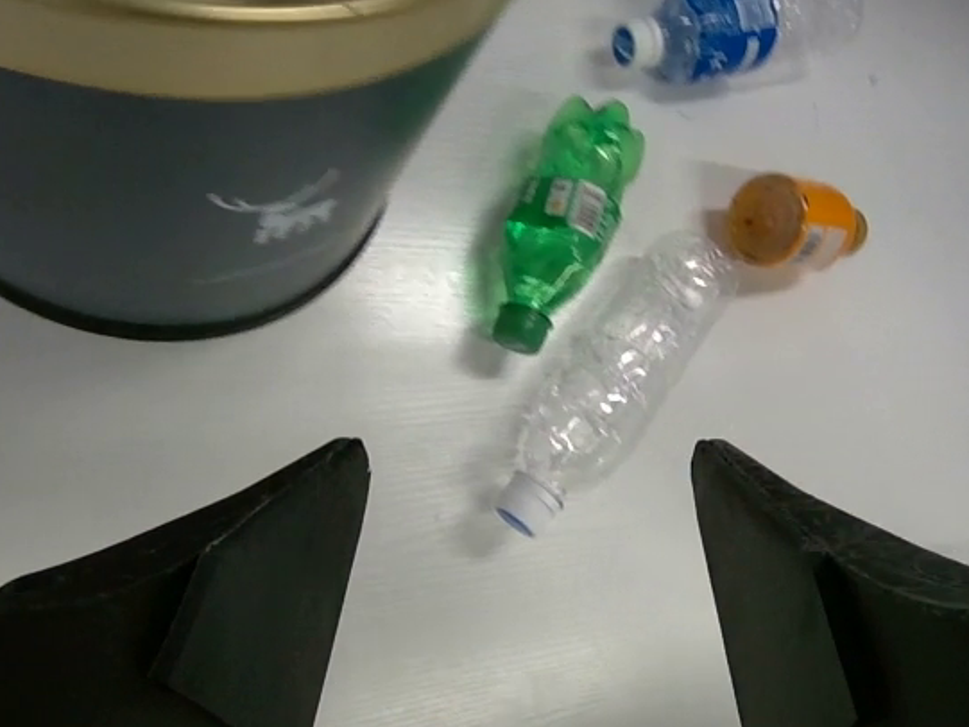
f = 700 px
Question: If the image were rotated by 180 degrees, would the blue-labelled bottle @ <754, 29> lie to the left or right of the green bottle @ <563, 221>?
a) left
b) right
Answer: a)

Question: Plotting raw top-origin pixel (x, y) centers on a standard y-up chart, which point sits nearer the chart's bottom, the green bottle @ <563, 221> or the blue-labelled bottle @ <754, 29>?
a) the blue-labelled bottle
b) the green bottle
Answer: a)

Question: To tow the orange-filled bottle @ <787, 221> farther from the green bottle @ <563, 221>, which way should the robot drag it, right or left?
a) left
b) right
Answer: b)

Question: If a waterline drawn on the image rose steadily from its bottom edge, which of the orange-filled bottle @ <787, 221> or the blue-labelled bottle @ <754, 29> would it reach first?
a) the orange-filled bottle
b) the blue-labelled bottle
Answer: a)

Question: After a pan to centre the orange-filled bottle @ <787, 221> that stops halfway, on which side of centre does the orange-filled bottle @ <787, 221> remain, right or left?
a) right
b) left
Answer: a)

